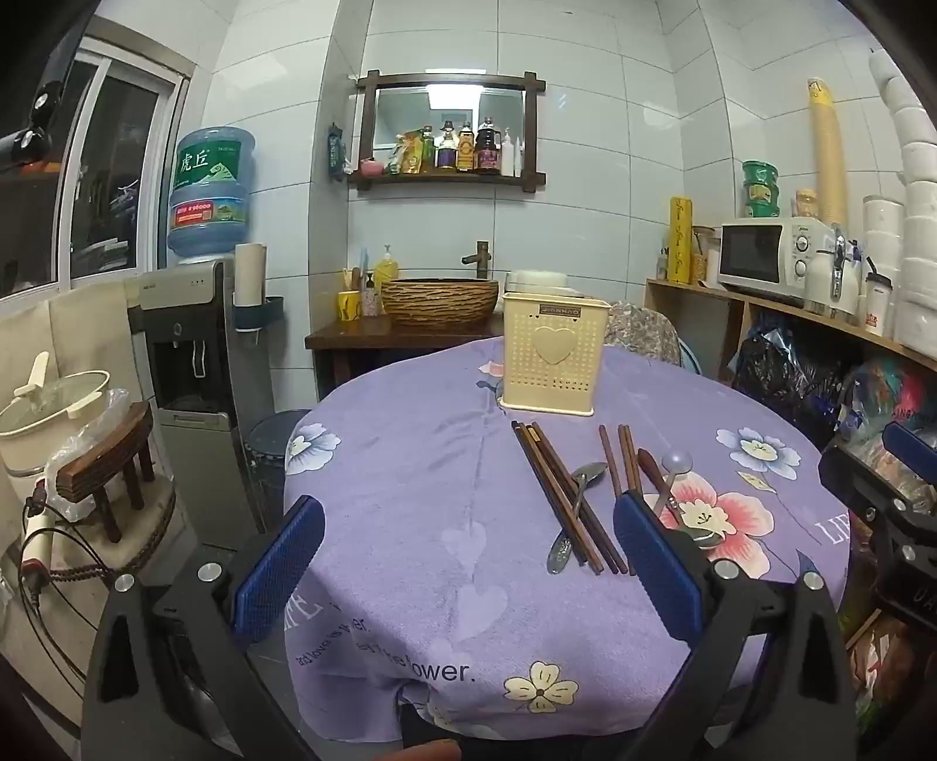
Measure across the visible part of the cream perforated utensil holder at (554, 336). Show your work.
True span: about 12.6 cm
Opposite edges: (505, 349), (599, 358)
Span in the image = sqrt((599 - 505)^2 + (358 - 349)^2) = 94 px
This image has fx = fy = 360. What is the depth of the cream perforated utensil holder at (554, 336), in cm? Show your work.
Depth = focal length * true span / span in the image = 360 * 12.6 / 94 = 48.3 cm
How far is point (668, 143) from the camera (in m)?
1.16
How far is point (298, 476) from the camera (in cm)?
32.2
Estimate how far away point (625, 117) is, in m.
1.12
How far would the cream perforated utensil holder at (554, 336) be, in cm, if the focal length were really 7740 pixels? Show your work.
Depth = focal length * true span / span in the image = 7740 * 12.6 / 94 = 1037.5 cm
